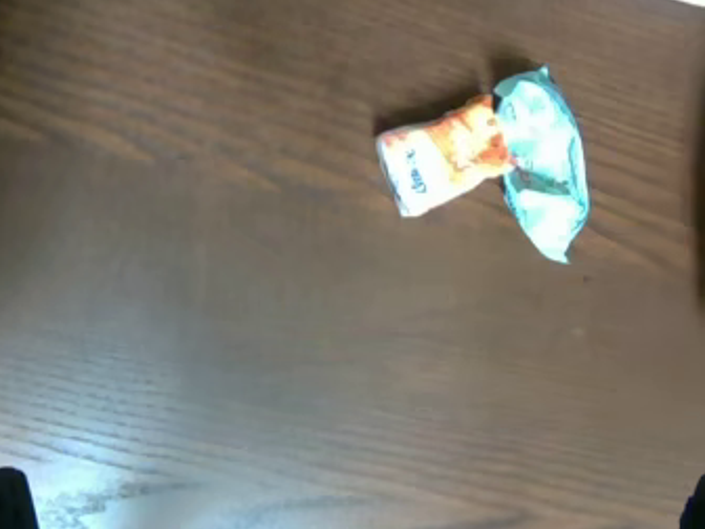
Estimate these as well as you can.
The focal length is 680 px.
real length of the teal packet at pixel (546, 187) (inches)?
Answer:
I'd guess 4.6 inches.
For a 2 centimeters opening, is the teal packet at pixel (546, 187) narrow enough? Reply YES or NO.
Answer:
NO
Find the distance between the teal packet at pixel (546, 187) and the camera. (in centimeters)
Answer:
Depth: 41.4 centimeters.
